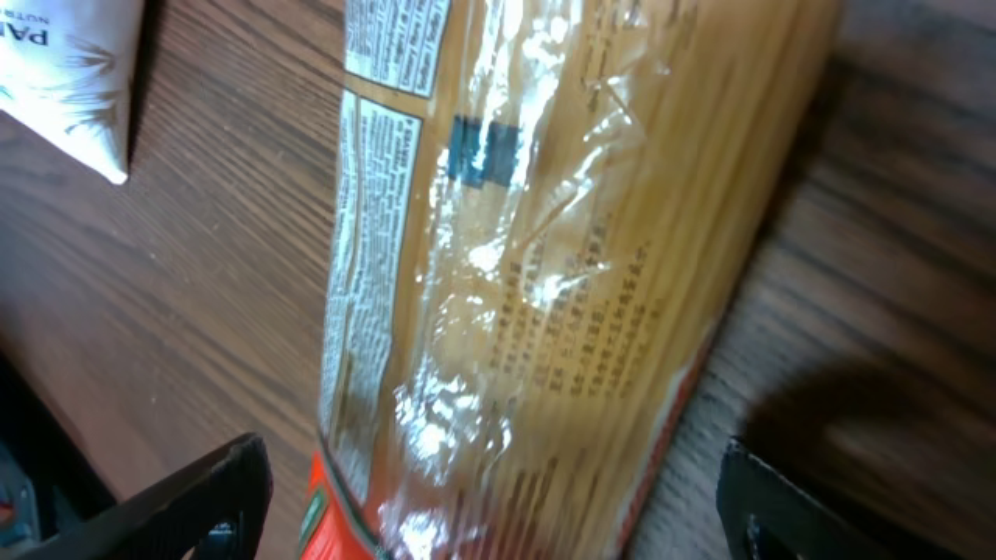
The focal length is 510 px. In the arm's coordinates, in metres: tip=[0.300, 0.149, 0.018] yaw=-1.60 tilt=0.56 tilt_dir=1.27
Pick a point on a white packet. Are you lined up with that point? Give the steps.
White packet: pixel (67, 38)
Spot straight below the gripper: (492, 463)
Gap right in the picture ≈ -0.155 m
Gap up in the picture ≈ 0.087 m
Picture right, in the arm's axes = (cos(yaw), sin(yaw)) = (cos(-1.60), sin(-1.60)) = (-0.029, -1.000)
Picture up, in the arm's axes = (-sin(yaw), cos(yaw)) = (1.000, -0.029)
Move = gap right × picture right + gap up × picture up = -0.155 × (-0.029, -1.000) + 0.087 × (1.000, -0.029) = (0.091, 0.152) m
Target = tip + move = (0.300, 0.149) + (0.091, 0.152) = (0.391, 0.301) m
Distance to move = √(0.091² + 0.152²) = 0.177 m
Lined up (within 0.02 m)? 0.177 ≥ 0.02, so no
